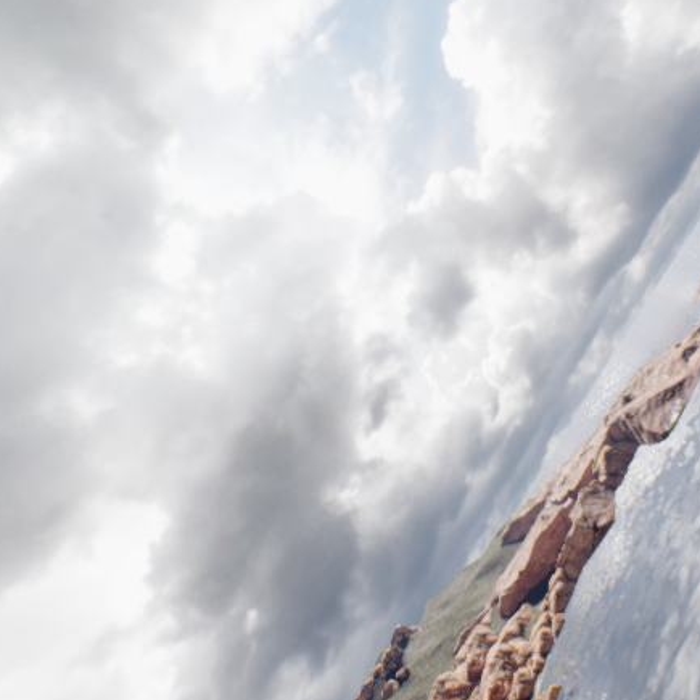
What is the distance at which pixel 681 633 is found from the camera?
2869 inches

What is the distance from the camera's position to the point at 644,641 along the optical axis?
271 feet

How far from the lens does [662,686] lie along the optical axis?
7041 cm

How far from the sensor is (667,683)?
69.7 m
